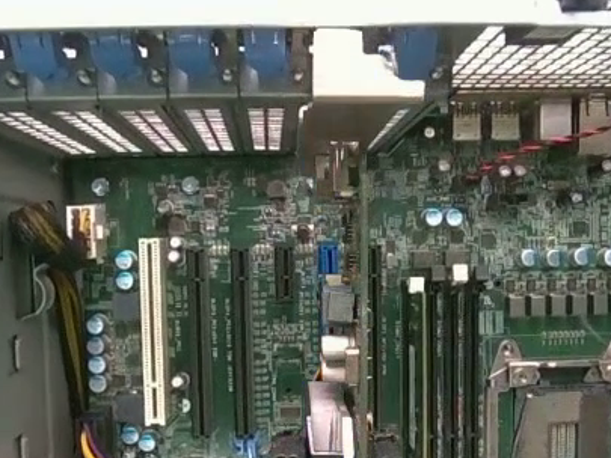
### Between the point at (513,11) and the motherboard seen at (258,362), how far is it in inches?
7.5 inches.

### Given the gpu seen at (332,427) and the motherboard seen at (258,362), return the one farther from the camera.
The motherboard.

### How far does the gpu seen at (332,427) sit from the point at (447,383) in inches?
6.1 inches.

### How far are the point at (595,122) and the point at (267,192) from each other in inches?
5.8 inches.

### What distance separates the point at (513,11) from the camera in inches?
5.4 inches.

